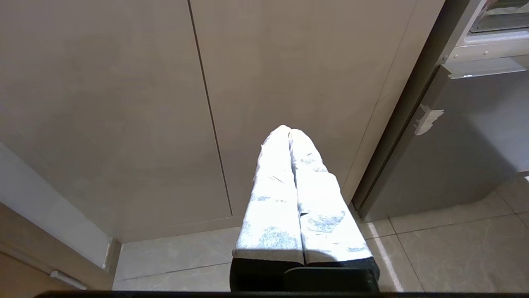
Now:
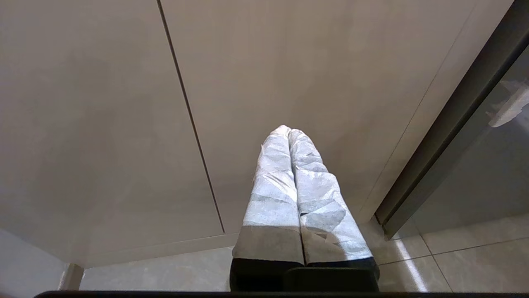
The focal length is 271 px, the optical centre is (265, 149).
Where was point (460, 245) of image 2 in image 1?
[419, 227]
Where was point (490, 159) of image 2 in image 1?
[424, 157]
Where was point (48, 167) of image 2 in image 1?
[117, 162]
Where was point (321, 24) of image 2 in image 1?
[297, 73]
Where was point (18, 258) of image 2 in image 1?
[83, 229]
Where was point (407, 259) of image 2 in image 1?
[376, 237]
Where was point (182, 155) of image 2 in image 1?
[206, 154]
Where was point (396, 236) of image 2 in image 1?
[368, 219]
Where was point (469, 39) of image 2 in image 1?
[396, 79]
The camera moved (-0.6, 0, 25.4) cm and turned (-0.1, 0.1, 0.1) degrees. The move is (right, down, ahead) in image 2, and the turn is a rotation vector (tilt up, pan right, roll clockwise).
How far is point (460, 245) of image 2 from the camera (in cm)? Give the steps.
Match in image 1: (419, 227)
Lens distortion: small
With the camera's turn undone = (419, 227) rotated by (0.1, -0.1, -0.1) degrees = (418, 226)
Shift in x = 418 − 460 = -42 px
Pixels from centre = 418 − 265 = 153 px
Depth = (focal length × move right − pixels from centre × move ahead) / shift = (271 × (-0.6) − 153 × 25.4) / (-42) = (-162.6 − 3886.2) / (-42) = -4048.8 / (-42) = 96.4 cm
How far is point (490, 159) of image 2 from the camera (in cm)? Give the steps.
Match in image 1: (424, 157)
Lens distortion: small
With the camera's turn undone = (424, 157) rotated by (0.1, -0.1, -0.1) degrees = (423, 156)
Shift in x = 423 − 490 = -67 px
Pixels from centre = 423 − 265 = 158 px
Depth = (focal length × move right − pixels from centre × move ahead) / shift = (271 × (-0.6) − 158 × 25.4) / (-67) = (-162.6 − 4013.2) / (-67) = -4175.8 / (-67) = 62.3 cm
